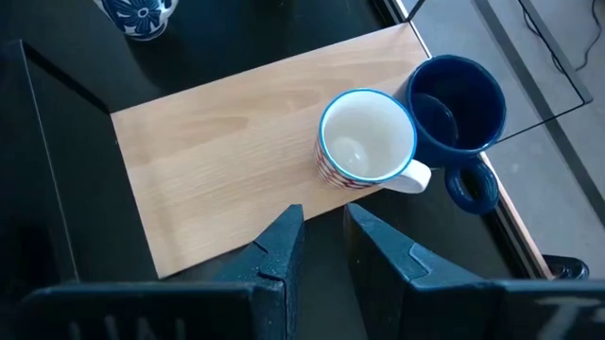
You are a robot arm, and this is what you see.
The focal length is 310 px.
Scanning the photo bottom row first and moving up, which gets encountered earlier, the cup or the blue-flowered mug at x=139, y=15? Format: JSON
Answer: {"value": "the cup"}
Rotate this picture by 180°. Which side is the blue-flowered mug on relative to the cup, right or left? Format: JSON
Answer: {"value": "right"}
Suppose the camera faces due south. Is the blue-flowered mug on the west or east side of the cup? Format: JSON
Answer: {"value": "east"}
